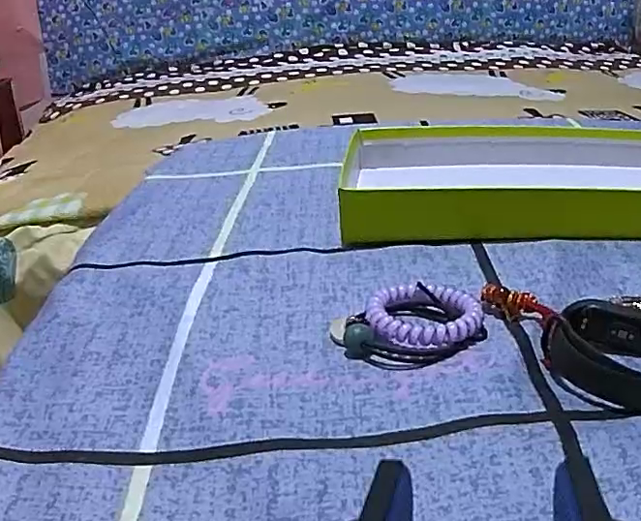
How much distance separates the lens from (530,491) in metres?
0.174

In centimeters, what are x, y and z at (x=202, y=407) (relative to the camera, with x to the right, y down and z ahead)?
(-4.9, 5.7, 23.3)

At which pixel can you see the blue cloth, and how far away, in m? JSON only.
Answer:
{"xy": [314, 452], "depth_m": 0.204}

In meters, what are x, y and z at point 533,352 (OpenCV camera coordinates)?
(0.091, 0.039, 0.242)

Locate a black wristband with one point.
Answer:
(620, 353)

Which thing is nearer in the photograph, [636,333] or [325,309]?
[636,333]

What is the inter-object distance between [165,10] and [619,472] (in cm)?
157.8

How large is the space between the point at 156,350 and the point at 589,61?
148.4cm

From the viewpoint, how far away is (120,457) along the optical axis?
0.213 meters

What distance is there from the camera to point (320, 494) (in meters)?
0.186

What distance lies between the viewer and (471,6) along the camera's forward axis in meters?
1.503

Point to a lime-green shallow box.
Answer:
[549, 184]

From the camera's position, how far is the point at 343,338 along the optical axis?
25.8 cm

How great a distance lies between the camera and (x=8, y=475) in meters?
0.206

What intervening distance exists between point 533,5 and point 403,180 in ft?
4.397

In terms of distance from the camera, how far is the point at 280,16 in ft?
4.904

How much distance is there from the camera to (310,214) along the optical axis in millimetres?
412

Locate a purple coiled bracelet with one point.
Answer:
(421, 316)

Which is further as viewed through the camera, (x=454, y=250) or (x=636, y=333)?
(x=454, y=250)

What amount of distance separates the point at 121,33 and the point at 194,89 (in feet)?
1.323

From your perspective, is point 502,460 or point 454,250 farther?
point 454,250
